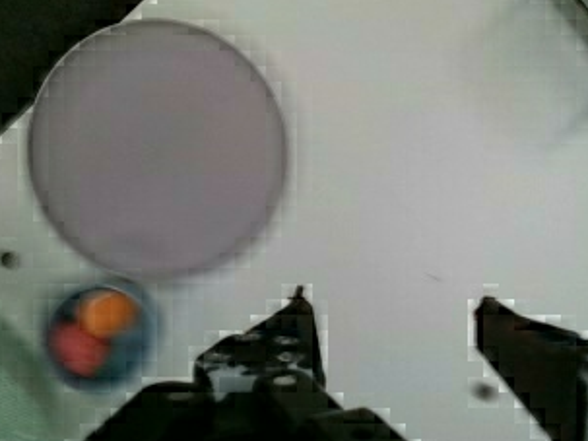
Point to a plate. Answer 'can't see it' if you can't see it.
(158, 148)
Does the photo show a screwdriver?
Nope
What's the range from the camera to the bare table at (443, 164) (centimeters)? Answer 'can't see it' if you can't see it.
Approximately 56.3 centimetres.
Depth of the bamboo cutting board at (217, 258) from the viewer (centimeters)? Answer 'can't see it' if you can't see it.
can't see it
